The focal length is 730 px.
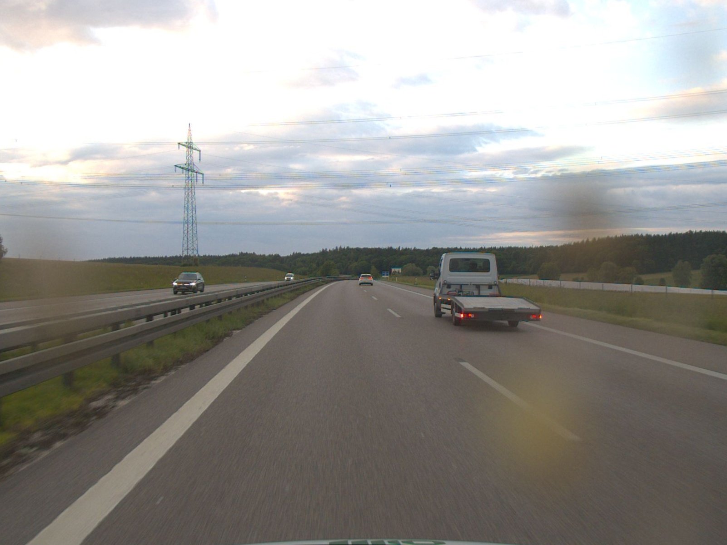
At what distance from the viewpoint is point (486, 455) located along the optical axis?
6.17 m

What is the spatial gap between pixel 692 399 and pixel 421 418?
3776 mm

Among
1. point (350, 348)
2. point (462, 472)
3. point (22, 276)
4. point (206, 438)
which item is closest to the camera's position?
point (462, 472)

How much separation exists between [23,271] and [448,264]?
4735 centimetres

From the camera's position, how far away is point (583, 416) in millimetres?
8007

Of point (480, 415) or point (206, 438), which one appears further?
point (480, 415)

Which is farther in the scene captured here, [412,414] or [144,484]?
[412,414]

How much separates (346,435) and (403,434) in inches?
21.4

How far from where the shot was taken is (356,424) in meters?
7.45

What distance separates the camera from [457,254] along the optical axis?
23698mm

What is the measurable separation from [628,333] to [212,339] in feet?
36.2

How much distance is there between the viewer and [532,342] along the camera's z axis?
16.6 metres

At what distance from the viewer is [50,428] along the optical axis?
711cm

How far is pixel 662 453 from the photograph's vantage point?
6435 millimetres

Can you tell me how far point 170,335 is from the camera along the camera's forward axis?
47.0 feet

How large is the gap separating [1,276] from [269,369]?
1952 inches

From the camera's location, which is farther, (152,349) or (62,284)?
(62,284)

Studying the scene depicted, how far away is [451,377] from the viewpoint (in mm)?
10826

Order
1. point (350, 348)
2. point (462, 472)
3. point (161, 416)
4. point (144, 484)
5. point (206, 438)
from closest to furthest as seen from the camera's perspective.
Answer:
point (144, 484) < point (462, 472) < point (206, 438) < point (161, 416) < point (350, 348)

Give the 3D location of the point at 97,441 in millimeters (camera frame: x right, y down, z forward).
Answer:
(-2384, 1442, 6526)

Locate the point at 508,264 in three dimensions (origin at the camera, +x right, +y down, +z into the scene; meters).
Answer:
(4.68, -0.24, 23.84)

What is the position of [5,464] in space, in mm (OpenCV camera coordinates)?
(-2854, 1464, 5805)

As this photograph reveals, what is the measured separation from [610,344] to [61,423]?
1269 centimetres
